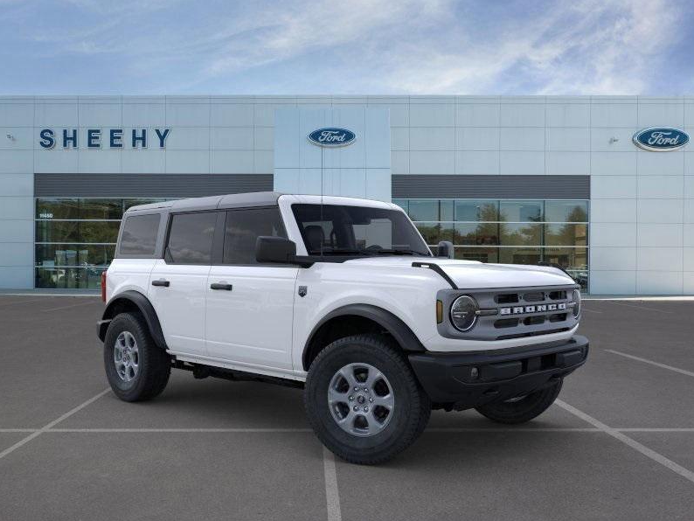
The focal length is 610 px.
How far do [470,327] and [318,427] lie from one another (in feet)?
4.37

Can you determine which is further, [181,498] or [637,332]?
[637,332]

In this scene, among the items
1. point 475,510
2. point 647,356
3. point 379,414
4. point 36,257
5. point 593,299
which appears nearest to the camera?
point 475,510

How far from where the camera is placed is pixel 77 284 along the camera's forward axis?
28.2 meters

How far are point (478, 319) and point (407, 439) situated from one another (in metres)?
0.92

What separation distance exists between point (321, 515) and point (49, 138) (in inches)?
1126

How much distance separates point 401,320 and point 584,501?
5.12 feet

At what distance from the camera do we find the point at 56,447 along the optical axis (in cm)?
466

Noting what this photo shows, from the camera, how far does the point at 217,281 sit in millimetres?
5365

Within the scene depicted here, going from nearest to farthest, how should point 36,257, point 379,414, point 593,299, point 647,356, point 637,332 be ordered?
point 379,414 < point 647,356 < point 637,332 < point 593,299 < point 36,257

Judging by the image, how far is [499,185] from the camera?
2707 centimetres

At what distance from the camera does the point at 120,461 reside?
171 inches

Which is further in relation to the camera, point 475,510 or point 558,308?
point 558,308

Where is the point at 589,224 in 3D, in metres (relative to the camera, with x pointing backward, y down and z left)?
(-27.12, -1.60, -10.72)

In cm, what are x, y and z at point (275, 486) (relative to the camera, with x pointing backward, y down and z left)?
(-390, 143, 45)

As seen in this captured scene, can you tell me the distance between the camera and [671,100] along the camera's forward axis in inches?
1068

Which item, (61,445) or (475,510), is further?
(61,445)

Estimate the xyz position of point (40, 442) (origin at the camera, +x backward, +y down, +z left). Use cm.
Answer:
(-477, 142, 238)

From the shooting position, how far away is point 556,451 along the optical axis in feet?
15.4

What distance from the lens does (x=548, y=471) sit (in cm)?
422

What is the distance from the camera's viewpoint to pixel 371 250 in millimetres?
5355

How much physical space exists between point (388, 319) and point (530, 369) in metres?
1.08

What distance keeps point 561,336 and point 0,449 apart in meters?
4.32
